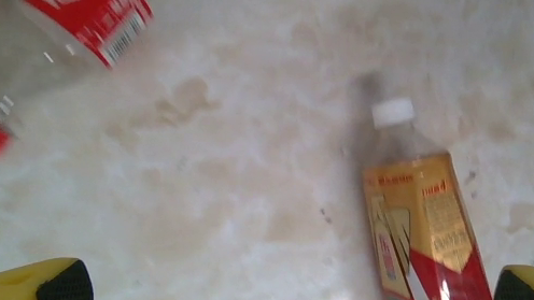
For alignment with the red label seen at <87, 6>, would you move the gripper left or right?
Left
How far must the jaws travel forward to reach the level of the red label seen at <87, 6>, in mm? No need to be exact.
About 168 mm
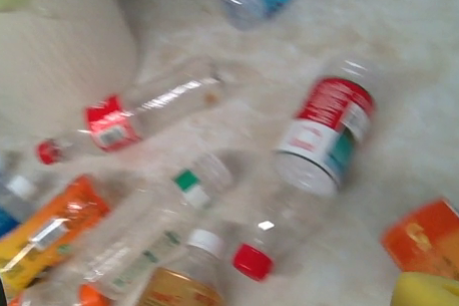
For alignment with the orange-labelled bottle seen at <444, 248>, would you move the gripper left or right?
Right
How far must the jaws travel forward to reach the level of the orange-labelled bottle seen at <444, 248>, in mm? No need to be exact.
About 128 mm
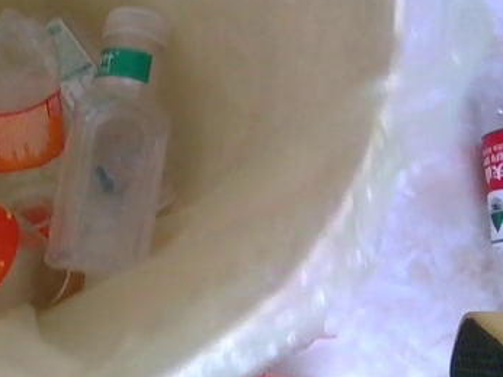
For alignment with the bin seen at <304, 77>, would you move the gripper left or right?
Right
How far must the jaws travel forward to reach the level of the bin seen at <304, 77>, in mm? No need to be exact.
About 144 mm
